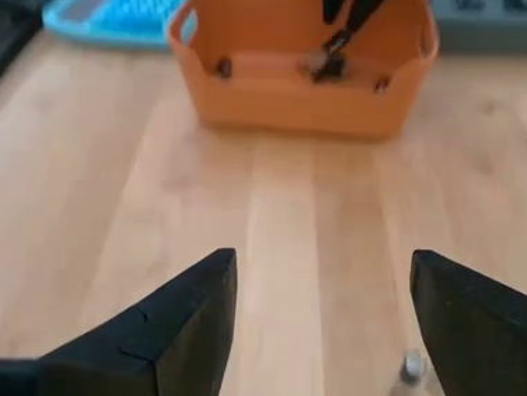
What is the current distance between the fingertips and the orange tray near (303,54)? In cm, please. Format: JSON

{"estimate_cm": 35.4}

